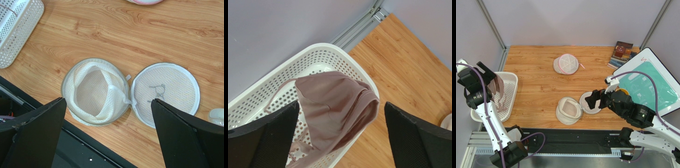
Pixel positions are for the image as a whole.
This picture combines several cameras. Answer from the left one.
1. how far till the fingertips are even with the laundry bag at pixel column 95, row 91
17.0 cm.
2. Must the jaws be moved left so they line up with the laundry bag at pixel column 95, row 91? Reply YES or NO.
YES.
